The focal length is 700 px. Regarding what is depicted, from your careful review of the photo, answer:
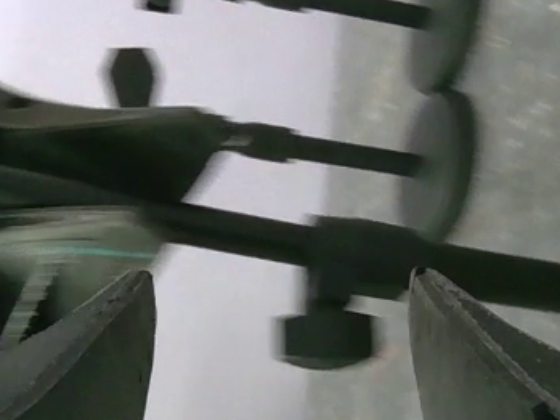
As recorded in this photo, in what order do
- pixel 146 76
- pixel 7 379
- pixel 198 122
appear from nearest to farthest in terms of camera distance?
pixel 7 379 < pixel 198 122 < pixel 146 76

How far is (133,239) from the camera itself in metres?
0.175

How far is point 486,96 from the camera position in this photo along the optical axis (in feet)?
1.418

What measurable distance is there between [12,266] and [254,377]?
0.691 meters

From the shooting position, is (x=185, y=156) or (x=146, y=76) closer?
(x=185, y=156)

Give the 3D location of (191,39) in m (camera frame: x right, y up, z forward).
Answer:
(-0.115, 0.224, 0.910)

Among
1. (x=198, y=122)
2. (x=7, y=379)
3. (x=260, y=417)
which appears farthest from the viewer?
(x=260, y=417)

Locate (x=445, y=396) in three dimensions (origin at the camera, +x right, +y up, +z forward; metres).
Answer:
(0.028, -0.031, 0.116)

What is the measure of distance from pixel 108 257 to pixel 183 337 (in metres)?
0.687

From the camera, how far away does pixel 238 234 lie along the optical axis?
0.191 metres

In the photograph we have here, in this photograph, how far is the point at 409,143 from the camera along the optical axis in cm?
50.7

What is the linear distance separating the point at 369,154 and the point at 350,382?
0.250m

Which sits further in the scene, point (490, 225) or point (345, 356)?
point (490, 225)

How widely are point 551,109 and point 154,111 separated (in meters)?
0.237

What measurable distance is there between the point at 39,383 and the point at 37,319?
12.2 cm

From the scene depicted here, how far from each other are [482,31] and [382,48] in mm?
225

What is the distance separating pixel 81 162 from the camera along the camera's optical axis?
0.207m

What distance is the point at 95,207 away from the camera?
186 millimetres

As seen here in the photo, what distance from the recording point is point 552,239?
0.338m

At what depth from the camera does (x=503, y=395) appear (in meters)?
0.086

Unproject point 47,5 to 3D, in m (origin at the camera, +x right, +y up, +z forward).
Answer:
(-0.296, 0.260, 0.882)

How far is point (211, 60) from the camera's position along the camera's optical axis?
0.910m

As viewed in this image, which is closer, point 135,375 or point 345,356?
point 135,375
